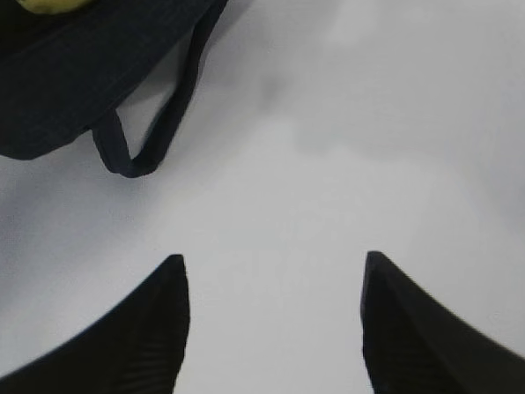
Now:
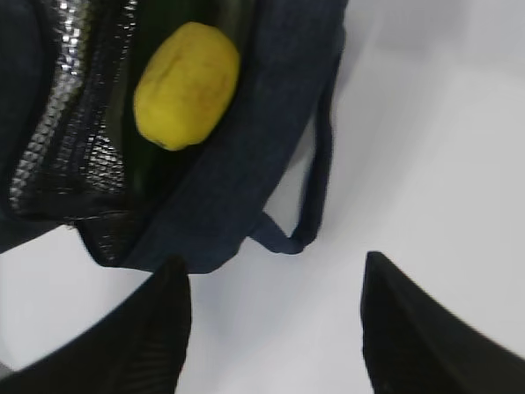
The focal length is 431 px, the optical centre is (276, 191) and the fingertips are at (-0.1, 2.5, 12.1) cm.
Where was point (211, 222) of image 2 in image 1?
[55, 99]
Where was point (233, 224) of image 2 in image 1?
[79, 105]
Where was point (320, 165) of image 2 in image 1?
[178, 102]
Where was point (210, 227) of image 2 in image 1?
[53, 100]
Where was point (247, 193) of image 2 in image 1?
[104, 78]
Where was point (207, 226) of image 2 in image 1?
[48, 101]
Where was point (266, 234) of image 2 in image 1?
[109, 139]
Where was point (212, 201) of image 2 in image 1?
[64, 74]
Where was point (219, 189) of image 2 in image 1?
[72, 66]
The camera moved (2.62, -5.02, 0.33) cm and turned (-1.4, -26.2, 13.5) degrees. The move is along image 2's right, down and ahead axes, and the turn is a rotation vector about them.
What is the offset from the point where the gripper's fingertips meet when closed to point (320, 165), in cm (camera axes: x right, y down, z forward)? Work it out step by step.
Same point in image 1: (178, 102)
Lens distortion: small
Corrected for the turn = (178, 102) rotated by (1.4, 26.2, -13.5) degrees = (357, 94)
Parallax in y = 94 − 165 = -71 px
Pixels from centre = 94 − 191 = -97 px
Depth = (focal length × move down − pixels from centre × move ahead) / parallax = (431 × (-5.02) − (-97) × 0.33) / (-71) = (-2163.62 − (-32.01)) / (-71) = -2131.61 / (-71) = 30.0 cm
Right of the camera = (x − centre x) × depth / focal length = (320 − 276) × 30.0 / 431 = 3.1 cm
Down from the camera = (y − centre y) × depth / focal length = (165 − 191) × 30.0 / 431 = -1.8 cm
Offset = (right, down, depth) − fingertips = (3.1, -1.8, 30.0) − (-0.1, 2.5, 12.1) = (3.2, -4.3, 17.9) cm
Would the fingertips close on that exact spot? no
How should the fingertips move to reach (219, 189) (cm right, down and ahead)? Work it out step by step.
Same point in image 1: (72, 66)
Lens distortion: small
Corrected for the turn = (72, 66) rotated by (1.4, 26.2, -13.5) degrees = (259, 93)
Parallax in y = 93 − 189 = -96 px
Pixels from centre = 93 − 191 = -98 px
Depth = (focal length × move down − pixels from centre × move ahead) / parallax = (431 × (-5.02) − (-98) × 0.33) / (-96) = (-2163.62 − (-32.34)) / (-96) = -2131.28 / (-96) = 22.2 cm
Right of the camera = (x − centre x) × depth / focal length = (219 − 276) × 22.2 / 431 = -2.9 cm
Down from the camera = (y − centre y) × depth / focal length = (189 − 191) × 22.2 / 431 = -0.1 cm
Offset = (right, down, depth) − fingertips = (-2.9, -0.1, 22.2) − (-0.1, 2.5, 12.1) = (-2.8, -2.6, 10.1) cm
Would the fingertips close on that exact spot? no
